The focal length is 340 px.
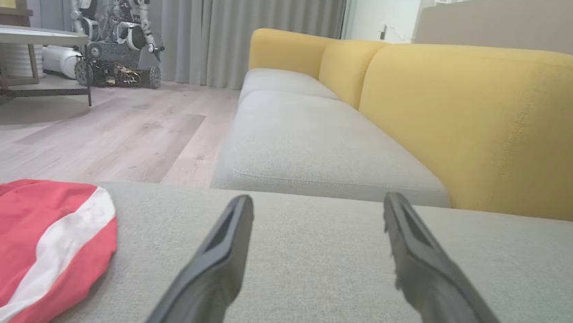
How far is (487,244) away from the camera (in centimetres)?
43.9

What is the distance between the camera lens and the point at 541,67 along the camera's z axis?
2.143ft

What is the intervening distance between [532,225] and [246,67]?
353.2 centimetres

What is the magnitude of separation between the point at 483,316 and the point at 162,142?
1914 mm

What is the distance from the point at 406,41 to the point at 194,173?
1.428 m

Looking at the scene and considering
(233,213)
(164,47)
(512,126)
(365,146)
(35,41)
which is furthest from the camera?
(164,47)

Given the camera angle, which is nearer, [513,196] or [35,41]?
[513,196]

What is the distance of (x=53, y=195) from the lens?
402mm

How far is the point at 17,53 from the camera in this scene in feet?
9.105

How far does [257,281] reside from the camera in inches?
13.00

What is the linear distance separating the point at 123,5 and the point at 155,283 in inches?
137.01

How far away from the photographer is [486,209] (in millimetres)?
735

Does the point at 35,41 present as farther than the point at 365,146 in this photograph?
Yes

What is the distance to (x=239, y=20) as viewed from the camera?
362.0cm

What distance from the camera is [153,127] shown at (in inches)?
81.90

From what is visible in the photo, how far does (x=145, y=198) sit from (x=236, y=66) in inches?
136.49

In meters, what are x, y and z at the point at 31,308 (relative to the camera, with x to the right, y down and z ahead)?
(-0.186, 0.108, 0.250)

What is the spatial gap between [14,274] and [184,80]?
3.715m

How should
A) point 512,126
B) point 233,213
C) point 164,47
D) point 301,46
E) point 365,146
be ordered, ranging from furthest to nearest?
1. point 164,47
2. point 301,46
3. point 365,146
4. point 512,126
5. point 233,213

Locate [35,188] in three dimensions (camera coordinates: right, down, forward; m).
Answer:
(-0.285, 0.032, 0.398)

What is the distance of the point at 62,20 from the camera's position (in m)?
3.488

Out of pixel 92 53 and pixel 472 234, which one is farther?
pixel 92 53

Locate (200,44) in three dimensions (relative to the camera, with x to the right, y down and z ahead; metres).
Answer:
(-0.898, -1.229, 3.670)
